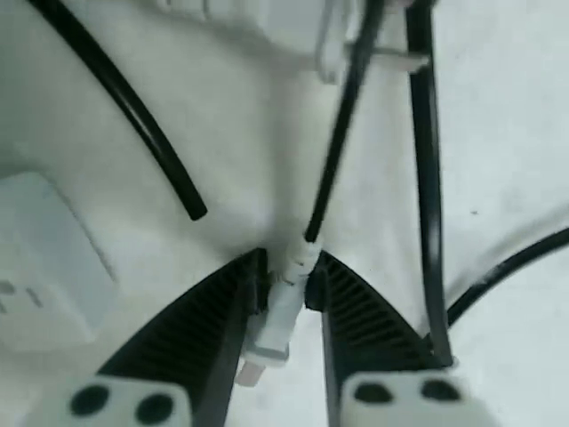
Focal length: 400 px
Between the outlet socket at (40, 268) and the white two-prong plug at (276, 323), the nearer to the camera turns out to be the outlet socket.
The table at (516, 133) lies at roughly 95 mm from the camera.
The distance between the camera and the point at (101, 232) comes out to 116 mm.
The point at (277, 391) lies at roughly 153 mm from the camera.
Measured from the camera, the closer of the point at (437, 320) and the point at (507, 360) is the point at (437, 320).
